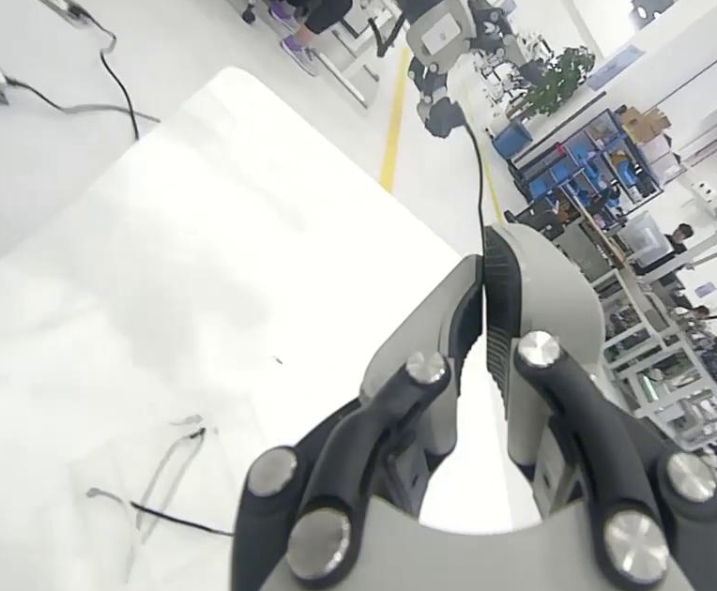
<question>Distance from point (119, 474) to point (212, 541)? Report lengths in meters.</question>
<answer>Roughly 0.077 meters in a straight line.</answer>
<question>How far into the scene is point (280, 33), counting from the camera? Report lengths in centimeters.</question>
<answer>It's 258.7 centimeters away.</answer>
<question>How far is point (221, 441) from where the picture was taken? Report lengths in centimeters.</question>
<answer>It's roughly 39.6 centimeters from the lens.</answer>
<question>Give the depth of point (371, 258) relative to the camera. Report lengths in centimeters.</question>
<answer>Somewhere near 68.7 centimeters.</answer>
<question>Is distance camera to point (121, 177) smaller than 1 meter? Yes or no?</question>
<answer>yes</answer>
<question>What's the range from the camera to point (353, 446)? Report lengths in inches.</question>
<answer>About 2.9 inches.</answer>
